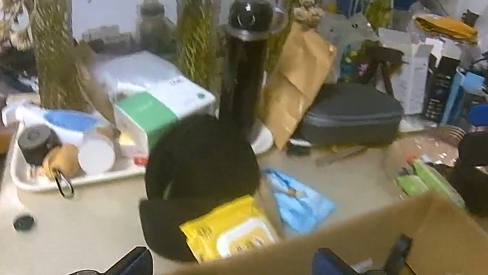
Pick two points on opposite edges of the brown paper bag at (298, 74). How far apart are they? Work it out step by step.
Real size ≈ 19.2 cm
Endpoints: (272, 134), (317, 33)
Size in pixels = √((317 - 272)² + (134 - 33)²) = 111 px
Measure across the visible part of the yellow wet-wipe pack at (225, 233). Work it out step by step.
Real size ≈ 8.4 cm
Endpoints: (191, 250), (265, 215)
Size in pixels = √((265 - 191)² + (250 - 215)²) = 82 px
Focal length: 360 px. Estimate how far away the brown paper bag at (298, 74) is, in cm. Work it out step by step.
Depth = focal length · real size / size in pixels = 360 · 19.2 / 111 = 62.3 cm
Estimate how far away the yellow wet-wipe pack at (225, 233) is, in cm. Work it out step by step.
Depth = focal length · real size / size in pixels = 360 · 8.4 / 82 = 36.9 cm
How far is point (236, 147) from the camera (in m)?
0.460
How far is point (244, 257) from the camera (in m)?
0.222
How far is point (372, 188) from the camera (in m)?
0.567
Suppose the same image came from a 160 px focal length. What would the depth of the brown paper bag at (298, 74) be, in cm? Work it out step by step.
Depth = focal length · real size / size in pixels = 160 · 19.2 / 111 = 27.7 cm
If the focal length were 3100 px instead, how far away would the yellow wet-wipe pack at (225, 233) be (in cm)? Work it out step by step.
Depth = focal length · real size / size in pixels = 3100 · 8.4 / 82 = 317.6 cm
